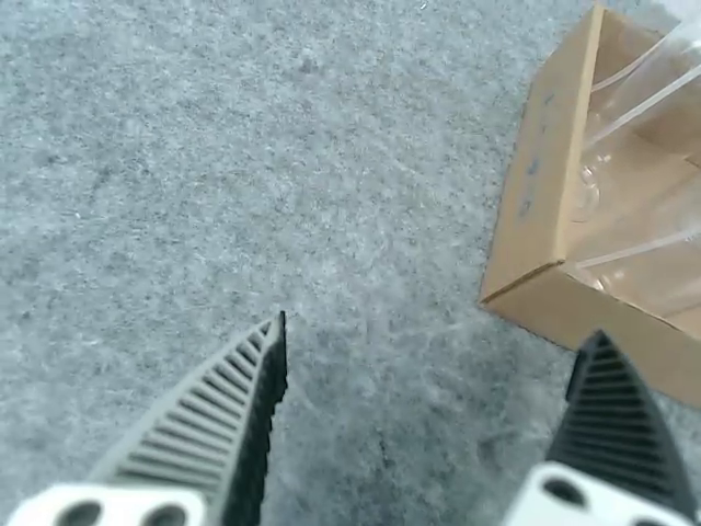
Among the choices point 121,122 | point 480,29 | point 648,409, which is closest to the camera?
point 648,409

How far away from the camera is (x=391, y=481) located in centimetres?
16.6

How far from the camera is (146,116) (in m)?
0.192

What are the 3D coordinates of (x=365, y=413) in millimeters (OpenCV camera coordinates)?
(5, 51, 171)

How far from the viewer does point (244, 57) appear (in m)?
0.213

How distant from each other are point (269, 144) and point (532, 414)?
0.478ft

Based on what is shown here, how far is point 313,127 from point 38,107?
103 mm

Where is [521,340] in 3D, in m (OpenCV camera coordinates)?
(0.067, 0.029, 0.194)

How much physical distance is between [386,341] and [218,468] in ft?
0.348

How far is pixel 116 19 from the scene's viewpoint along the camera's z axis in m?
0.205

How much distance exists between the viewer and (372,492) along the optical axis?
0.164m

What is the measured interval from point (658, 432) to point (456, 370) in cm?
9.9

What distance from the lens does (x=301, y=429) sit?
16.5cm

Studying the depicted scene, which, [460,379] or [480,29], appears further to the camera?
[480,29]

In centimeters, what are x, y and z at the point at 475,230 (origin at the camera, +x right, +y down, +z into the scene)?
(5.3, -1.5, 20.7)

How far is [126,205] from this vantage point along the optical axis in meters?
0.178

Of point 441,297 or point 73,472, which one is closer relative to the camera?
point 73,472

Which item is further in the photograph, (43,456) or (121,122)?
(121,122)

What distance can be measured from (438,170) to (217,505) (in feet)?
0.554

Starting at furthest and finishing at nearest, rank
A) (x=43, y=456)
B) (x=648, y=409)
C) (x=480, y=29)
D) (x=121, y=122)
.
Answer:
(x=480, y=29) > (x=121, y=122) > (x=43, y=456) > (x=648, y=409)

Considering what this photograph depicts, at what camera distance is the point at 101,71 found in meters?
0.195

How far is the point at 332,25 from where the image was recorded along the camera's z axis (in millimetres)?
230

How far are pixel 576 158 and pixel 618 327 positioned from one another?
61mm
